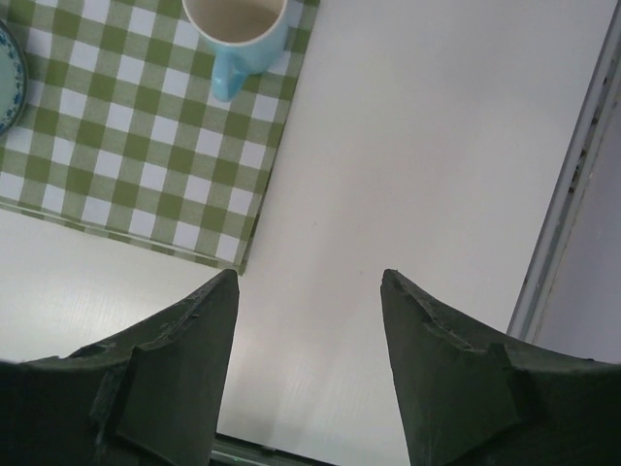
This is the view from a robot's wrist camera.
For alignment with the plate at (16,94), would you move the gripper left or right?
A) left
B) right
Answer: A
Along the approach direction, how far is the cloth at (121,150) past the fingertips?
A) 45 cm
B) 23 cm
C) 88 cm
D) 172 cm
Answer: B
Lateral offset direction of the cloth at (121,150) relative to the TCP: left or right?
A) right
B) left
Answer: B
